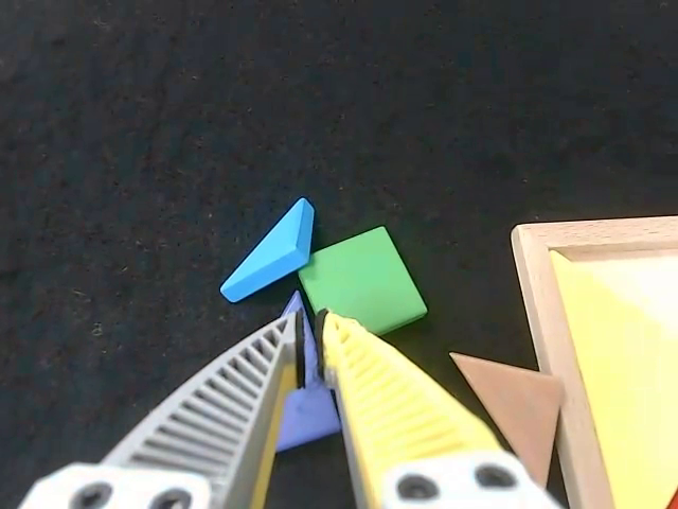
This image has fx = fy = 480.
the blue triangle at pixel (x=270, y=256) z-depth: 16.5 cm
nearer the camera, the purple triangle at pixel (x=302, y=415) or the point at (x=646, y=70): The purple triangle at pixel (x=302, y=415)
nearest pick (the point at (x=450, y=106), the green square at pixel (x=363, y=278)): The green square at pixel (x=363, y=278)
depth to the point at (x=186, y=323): 17.2 cm
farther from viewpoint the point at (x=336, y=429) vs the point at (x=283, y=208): The point at (x=283, y=208)
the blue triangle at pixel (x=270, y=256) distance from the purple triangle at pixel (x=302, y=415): 5.3 cm
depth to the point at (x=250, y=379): 10.4 cm
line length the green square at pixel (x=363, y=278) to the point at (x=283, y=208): 4.6 cm
